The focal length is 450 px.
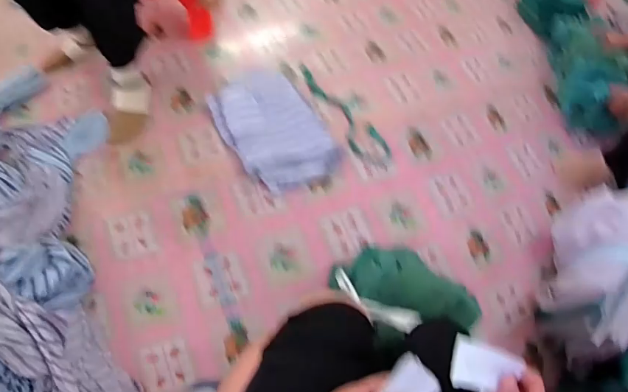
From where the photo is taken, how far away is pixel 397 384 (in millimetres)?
438

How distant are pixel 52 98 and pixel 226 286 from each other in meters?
0.734

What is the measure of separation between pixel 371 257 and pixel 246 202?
13.71 inches

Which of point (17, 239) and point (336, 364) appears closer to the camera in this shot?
point (336, 364)

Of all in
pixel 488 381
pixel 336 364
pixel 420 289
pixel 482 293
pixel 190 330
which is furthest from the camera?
pixel 482 293

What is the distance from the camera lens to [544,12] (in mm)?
1443

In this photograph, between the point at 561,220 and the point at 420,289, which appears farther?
the point at 561,220

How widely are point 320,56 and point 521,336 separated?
0.931m

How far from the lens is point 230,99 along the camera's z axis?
1.121m

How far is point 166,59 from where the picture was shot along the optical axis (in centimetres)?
121.0

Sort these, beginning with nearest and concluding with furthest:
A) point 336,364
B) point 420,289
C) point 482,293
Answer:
point 336,364 → point 420,289 → point 482,293

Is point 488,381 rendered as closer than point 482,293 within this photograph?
Yes

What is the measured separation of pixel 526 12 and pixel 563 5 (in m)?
0.158

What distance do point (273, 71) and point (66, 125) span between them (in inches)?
22.82

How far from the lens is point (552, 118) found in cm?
129.5

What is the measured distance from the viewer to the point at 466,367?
42.3 cm

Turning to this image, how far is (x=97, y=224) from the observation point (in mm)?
926

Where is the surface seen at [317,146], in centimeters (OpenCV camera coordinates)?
(1.0, -11.9, 108.5)

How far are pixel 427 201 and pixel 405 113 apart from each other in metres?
0.262

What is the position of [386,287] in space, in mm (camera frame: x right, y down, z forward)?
(119, 145, 710)

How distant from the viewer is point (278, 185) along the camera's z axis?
3.323ft

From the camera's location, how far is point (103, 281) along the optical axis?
870 mm

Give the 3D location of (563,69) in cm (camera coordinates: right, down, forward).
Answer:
(86.5, -40.2, 132.3)
